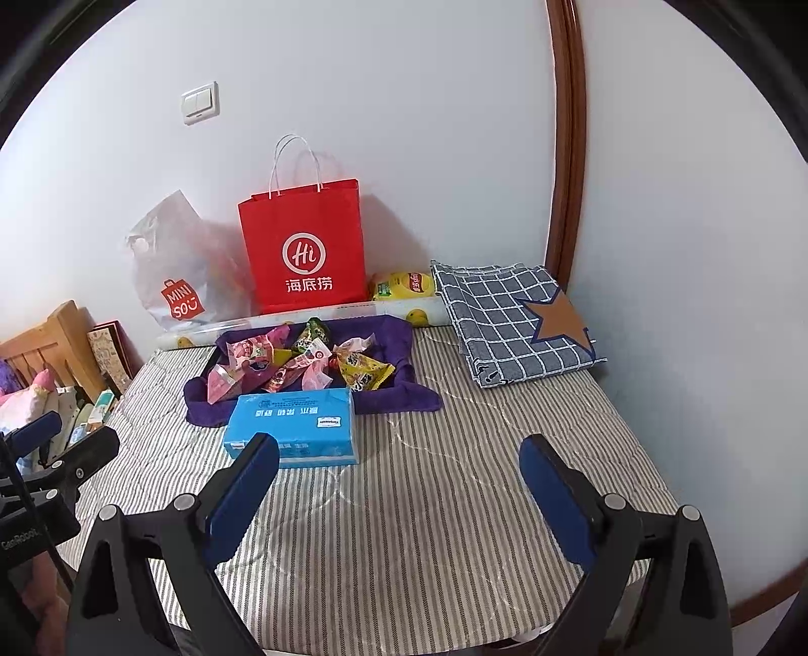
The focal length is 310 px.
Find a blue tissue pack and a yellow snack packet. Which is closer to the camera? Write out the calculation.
Blue tissue pack: pixel (309, 427), depth ≈ 32.6 cm
Yellow snack packet: pixel (363, 374), depth ≈ 42.1 cm
Comparison: 32.6 < 42.1
Answer: blue tissue pack
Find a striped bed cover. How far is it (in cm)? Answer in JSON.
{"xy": [424, 547], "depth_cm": 26.5}
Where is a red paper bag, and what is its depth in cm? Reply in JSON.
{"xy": [301, 233], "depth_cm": 51.6}
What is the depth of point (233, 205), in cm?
55.6
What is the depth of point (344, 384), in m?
0.456
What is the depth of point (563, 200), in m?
0.585
